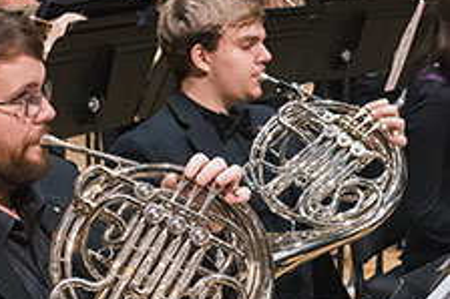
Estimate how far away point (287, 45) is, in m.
4.613
